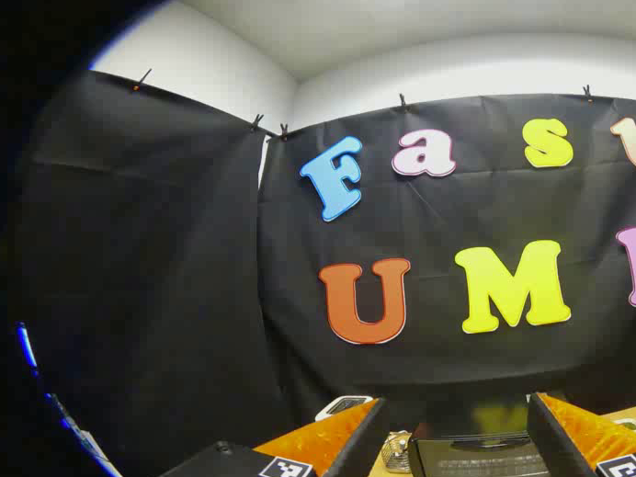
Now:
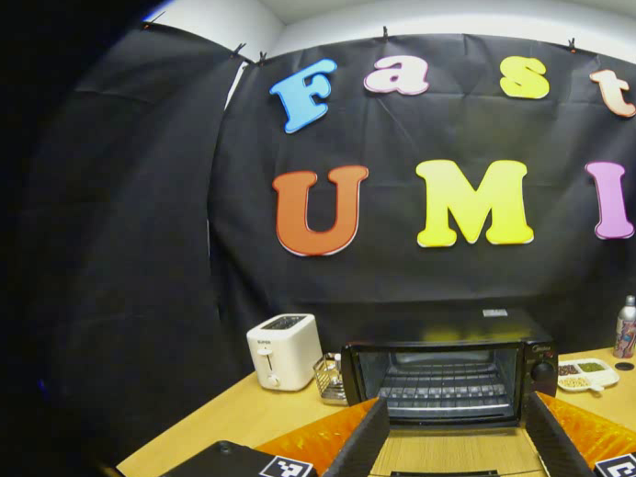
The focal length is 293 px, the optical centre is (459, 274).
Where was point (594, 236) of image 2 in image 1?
[628, 305]
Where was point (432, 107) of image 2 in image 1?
[462, 188]
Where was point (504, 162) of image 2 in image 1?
[537, 242]
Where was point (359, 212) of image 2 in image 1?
[406, 304]
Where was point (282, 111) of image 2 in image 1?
[316, 197]
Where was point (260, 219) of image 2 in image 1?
[312, 309]
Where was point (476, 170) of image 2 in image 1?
[512, 254]
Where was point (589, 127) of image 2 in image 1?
[615, 189]
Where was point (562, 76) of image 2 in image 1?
[583, 135]
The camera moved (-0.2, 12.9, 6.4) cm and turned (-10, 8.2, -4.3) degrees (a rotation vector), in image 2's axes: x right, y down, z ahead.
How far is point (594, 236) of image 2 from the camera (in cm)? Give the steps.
Match in image 1: (628, 305)
Lens distortion: too large to triangulate
Depth ≈ 84.5 cm
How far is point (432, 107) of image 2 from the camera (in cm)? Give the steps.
Match in image 1: (462, 188)
Lens distortion: too large to triangulate
Depth ≈ 81.1 cm
